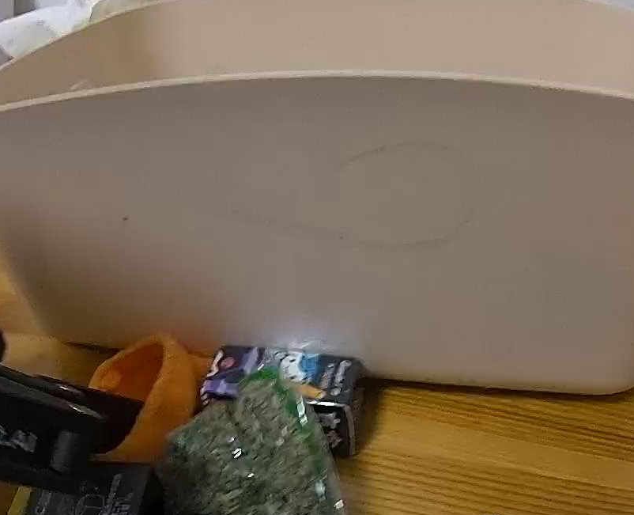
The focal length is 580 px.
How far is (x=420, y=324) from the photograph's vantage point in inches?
7.28

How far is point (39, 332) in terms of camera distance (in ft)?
0.877

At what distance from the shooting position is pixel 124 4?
549 mm

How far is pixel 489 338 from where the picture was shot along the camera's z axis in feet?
0.598

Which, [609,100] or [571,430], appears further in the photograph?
[571,430]

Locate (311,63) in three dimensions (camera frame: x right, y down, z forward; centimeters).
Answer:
(-0.4, -11.8, 34.4)

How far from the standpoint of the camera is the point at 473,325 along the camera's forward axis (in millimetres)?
180

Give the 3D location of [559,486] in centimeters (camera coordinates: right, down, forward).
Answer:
(8.0, 7.2, 17.1)

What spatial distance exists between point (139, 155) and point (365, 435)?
0.389 ft

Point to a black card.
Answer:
(84, 508)

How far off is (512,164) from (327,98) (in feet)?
0.160

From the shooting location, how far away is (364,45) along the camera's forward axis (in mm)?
331

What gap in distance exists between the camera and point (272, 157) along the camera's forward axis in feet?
0.518

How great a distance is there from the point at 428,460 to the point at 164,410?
8.9cm

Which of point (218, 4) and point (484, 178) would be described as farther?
point (218, 4)

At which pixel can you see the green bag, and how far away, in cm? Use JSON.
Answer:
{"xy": [258, 468], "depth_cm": 15.1}

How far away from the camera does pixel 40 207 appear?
191mm

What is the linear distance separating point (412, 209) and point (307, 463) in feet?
0.244
